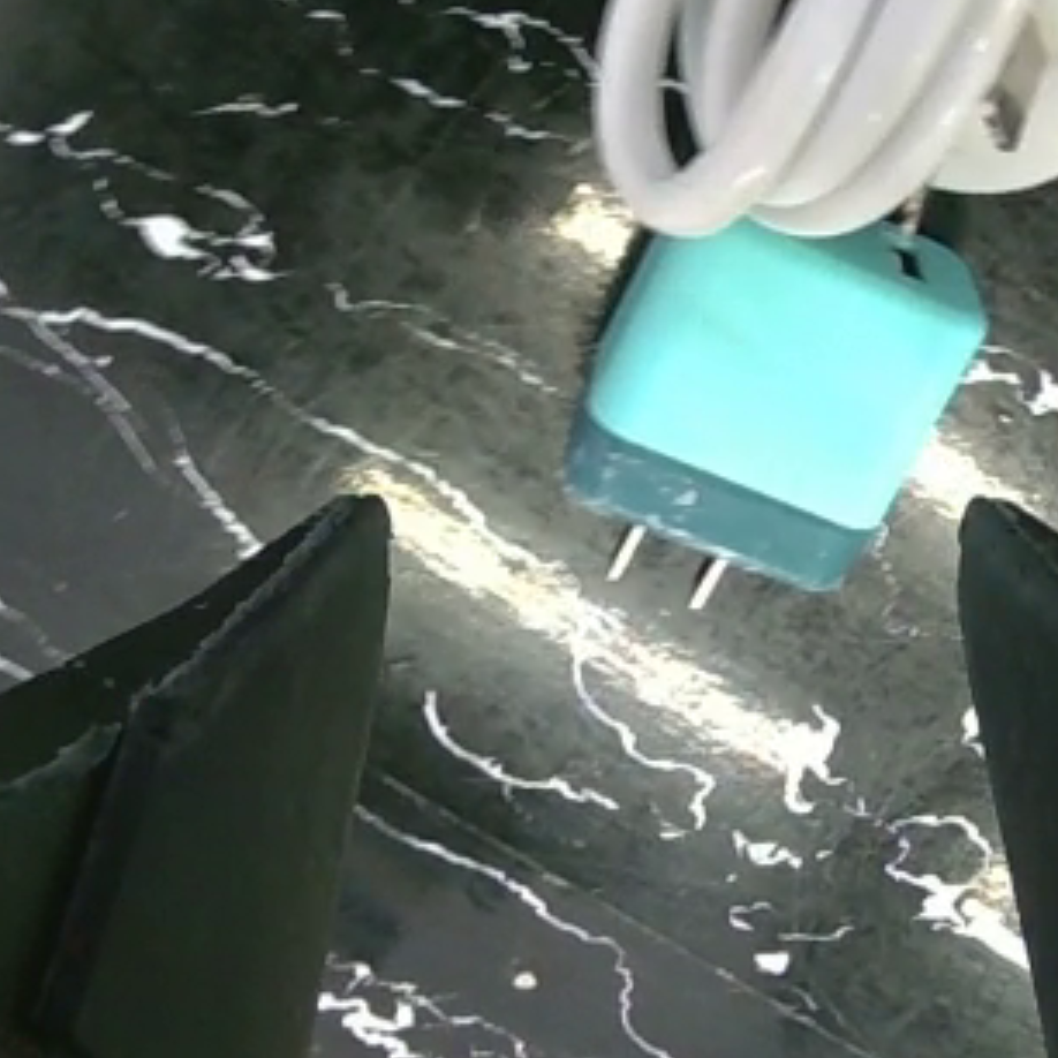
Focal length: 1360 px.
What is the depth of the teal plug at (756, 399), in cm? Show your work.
Actual size ≈ 4.1 cm
Edges: (610, 326), (907, 475)
Apparent size = sqrt((907 - 610)^2 + (475 - 326)^2) = 332 px
Distance = focal length * actual size / apparent size = 1360 * 4.1 / 332 = 16.8 cm
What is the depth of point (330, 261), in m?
0.190
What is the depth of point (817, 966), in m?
0.257
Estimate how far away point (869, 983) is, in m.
0.258
